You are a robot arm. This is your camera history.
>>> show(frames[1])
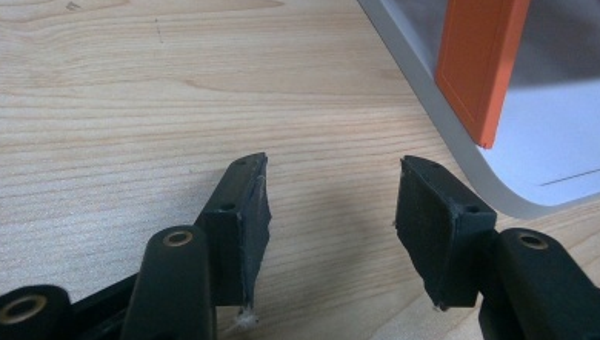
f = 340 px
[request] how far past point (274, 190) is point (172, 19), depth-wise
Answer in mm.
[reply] About 31 mm.
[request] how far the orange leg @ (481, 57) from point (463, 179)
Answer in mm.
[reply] About 48 mm.
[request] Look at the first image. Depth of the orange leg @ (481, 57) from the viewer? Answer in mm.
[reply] About 125 mm.
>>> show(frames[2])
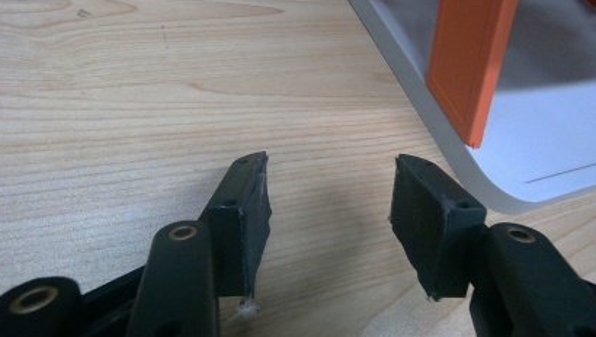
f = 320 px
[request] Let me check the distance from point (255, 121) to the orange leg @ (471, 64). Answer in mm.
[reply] About 90 mm.
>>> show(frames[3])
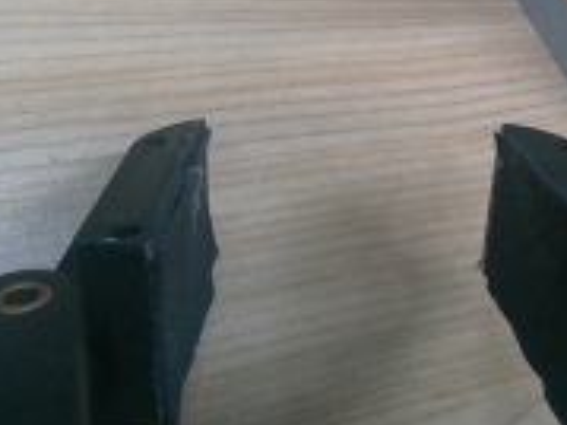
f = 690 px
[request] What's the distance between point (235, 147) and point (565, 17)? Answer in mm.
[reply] About 80 mm.
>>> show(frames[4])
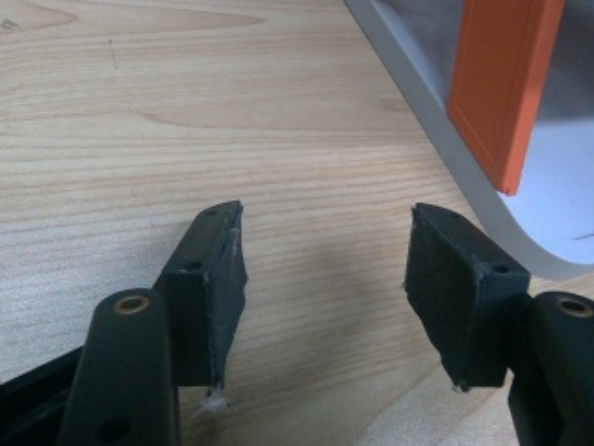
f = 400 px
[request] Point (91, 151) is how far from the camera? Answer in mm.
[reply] About 117 mm.
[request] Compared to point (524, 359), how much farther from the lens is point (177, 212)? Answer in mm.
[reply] About 46 mm.
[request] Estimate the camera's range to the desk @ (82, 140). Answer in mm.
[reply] About 118 mm.
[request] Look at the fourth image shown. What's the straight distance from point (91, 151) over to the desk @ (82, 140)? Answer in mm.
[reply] About 5 mm.
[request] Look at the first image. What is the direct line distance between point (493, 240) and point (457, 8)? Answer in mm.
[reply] About 105 mm.
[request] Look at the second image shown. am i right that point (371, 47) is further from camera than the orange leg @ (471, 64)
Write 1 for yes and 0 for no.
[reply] 1
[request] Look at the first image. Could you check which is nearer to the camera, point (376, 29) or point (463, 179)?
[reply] Point (463, 179).
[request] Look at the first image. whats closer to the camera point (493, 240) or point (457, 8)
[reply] Point (493, 240).
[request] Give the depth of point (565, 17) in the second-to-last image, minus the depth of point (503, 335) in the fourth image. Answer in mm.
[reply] 73 mm.
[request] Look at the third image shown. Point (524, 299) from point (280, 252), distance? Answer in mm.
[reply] About 40 mm.
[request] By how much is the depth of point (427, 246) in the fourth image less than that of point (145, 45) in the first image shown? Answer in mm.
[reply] 47 mm.
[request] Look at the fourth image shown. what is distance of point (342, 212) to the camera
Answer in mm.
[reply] About 129 mm.
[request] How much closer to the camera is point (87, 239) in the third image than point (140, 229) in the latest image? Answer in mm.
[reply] 37 mm.
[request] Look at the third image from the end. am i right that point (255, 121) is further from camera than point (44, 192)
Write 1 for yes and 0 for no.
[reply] 1
